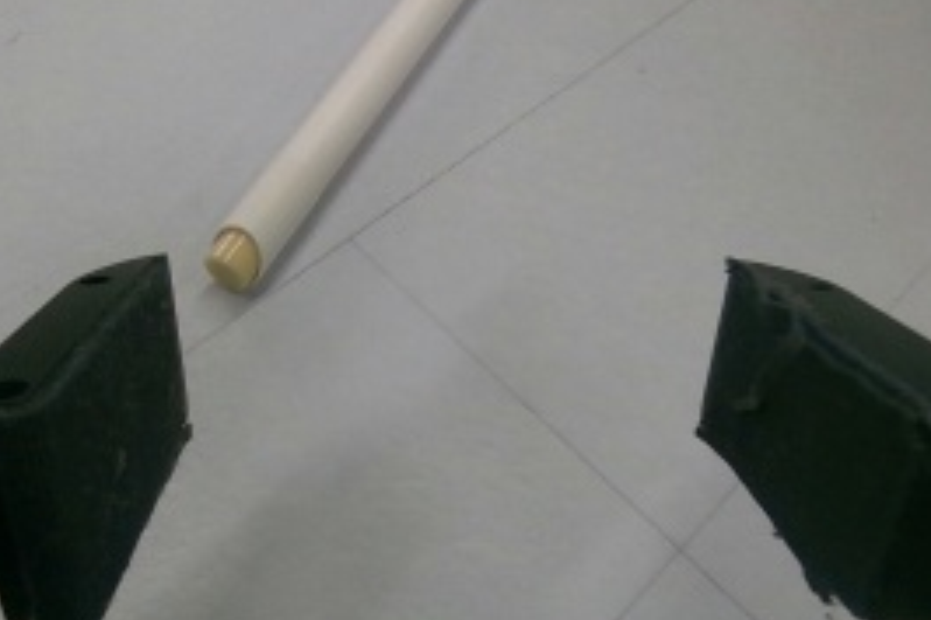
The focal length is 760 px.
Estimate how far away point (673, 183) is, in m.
0.179
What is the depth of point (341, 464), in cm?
14.3
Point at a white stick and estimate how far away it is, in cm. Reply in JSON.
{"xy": [274, 208], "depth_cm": 15.7}
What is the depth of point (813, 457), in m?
0.085
